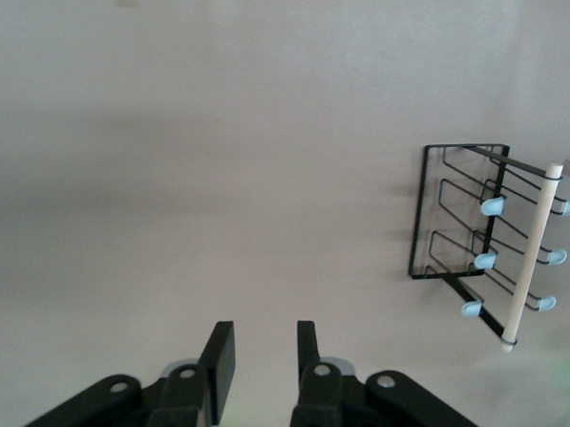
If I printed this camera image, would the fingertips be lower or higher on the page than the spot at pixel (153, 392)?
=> Higher.
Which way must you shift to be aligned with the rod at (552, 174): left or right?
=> Right.
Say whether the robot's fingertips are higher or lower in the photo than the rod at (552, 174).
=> Lower.
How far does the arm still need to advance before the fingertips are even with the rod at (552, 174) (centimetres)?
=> 22.9 cm.
